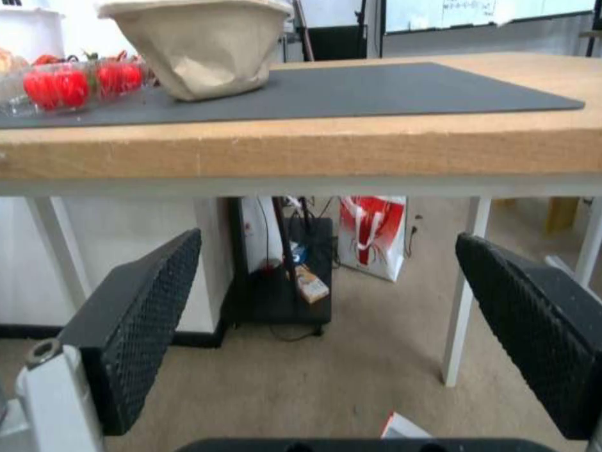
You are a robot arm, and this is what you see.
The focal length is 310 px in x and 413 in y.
As for pixel <339, 338> and pixel <68, 94>, the farther away is pixel <339, 338>.
Pixel <195, 141> appears at a camera distance of 7.9 inches.
In the real scene, pixel <68, 94> and pixel <519, 68> are separated by 20.2 inches, point to point.
Of the two, pixel <184, 70> and pixel <519, 68>, the farther is pixel <519, 68>.
Comparing pixel <373, 72> with pixel <314, 348>, the object at greater depth is pixel <314, 348>.
